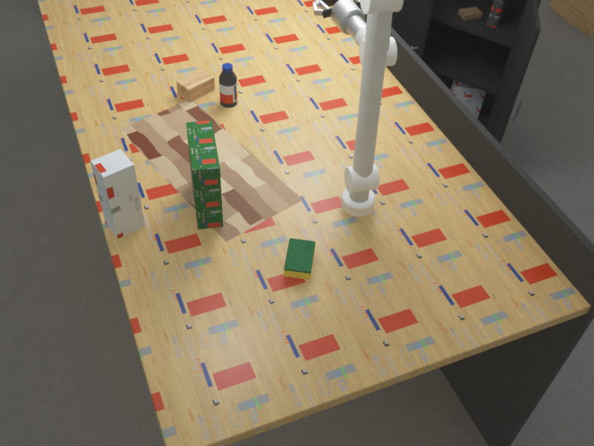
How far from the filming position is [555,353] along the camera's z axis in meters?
1.652

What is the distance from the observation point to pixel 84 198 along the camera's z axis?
109.10 inches

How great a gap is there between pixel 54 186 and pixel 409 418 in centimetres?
174.3

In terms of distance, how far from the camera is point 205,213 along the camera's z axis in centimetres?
155.3

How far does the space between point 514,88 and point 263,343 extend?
1759 millimetres

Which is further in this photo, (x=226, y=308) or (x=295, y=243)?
(x=295, y=243)

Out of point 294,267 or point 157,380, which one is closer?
point 157,380

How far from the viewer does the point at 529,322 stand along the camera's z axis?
144.7cm

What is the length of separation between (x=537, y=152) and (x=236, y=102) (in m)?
1.771

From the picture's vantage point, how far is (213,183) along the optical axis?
1.487 metres

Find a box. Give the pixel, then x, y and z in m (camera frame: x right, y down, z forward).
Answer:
(118, 192), at (-0.399, -0.067, 1.466)

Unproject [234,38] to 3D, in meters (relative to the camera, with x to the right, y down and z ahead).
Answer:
(-0.208, -0.611, 2.174)

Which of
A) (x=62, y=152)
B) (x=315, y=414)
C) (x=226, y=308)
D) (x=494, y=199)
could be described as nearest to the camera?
(x=226, y=308)

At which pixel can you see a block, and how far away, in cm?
[195, 85], 190.6 cm

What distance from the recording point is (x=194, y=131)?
1.538 metres

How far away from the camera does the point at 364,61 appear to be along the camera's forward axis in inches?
54.54

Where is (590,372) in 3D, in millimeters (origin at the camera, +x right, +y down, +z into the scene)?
(1032, 523, 2308)

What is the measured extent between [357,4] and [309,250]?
616 millimetres

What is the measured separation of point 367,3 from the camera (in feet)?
4.221
